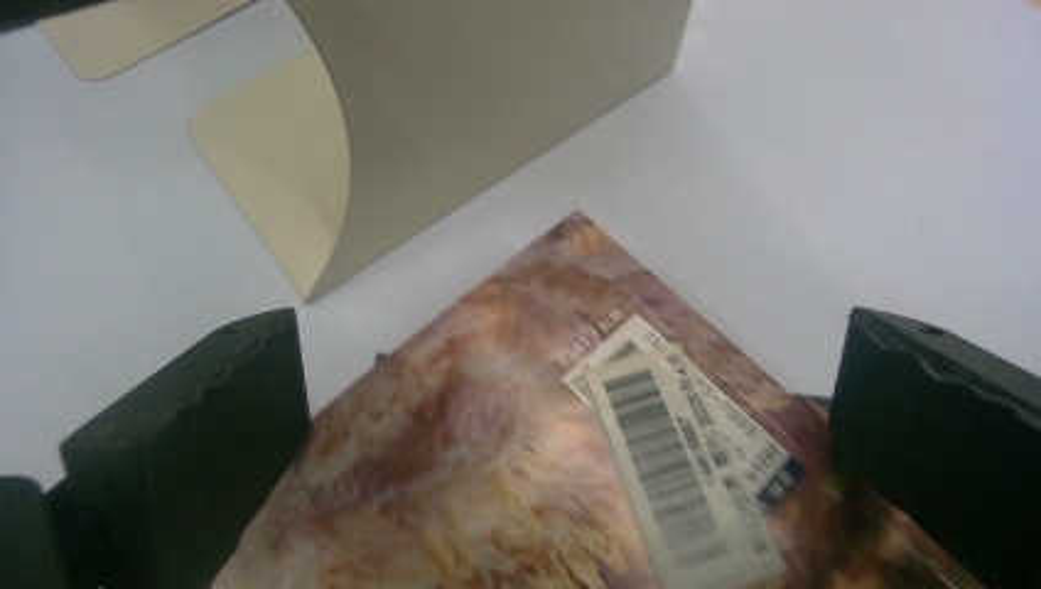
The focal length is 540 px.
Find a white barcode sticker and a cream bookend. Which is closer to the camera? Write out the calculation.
White barcode sticker: pixel (671, 455), depth ≈ 9.1 cm
Cream bookend: pixel (477, 111), depth ≈ 12.9 cm
Compare the depths: 9.1 < 12.9
Closer to the camera: white barcode sticker
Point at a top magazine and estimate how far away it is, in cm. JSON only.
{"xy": [514, 452], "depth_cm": 9.1}
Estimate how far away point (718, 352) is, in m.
0.099
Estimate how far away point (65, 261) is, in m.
0.148
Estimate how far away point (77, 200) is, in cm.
15.8
